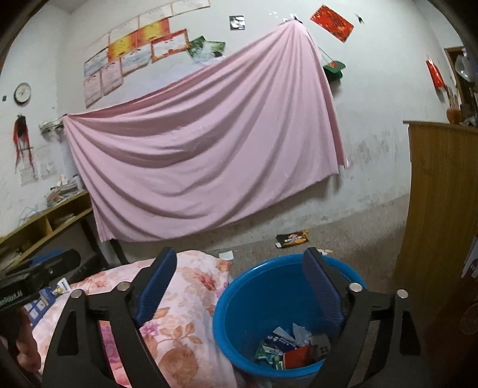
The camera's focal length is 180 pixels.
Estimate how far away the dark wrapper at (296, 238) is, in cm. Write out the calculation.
True span ≈ 22.8 cm
Edges: (275, 242), (308, 236)
Span in the image = √((308 - 275)² + (242 - 236)²) = 34 px
Distance from the camera = focal length × true span / span in the image = 180 × 22.8 / 34 = 120.7 cm
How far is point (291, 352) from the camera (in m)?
0.317
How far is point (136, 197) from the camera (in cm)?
104.3
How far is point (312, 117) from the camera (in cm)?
95.6
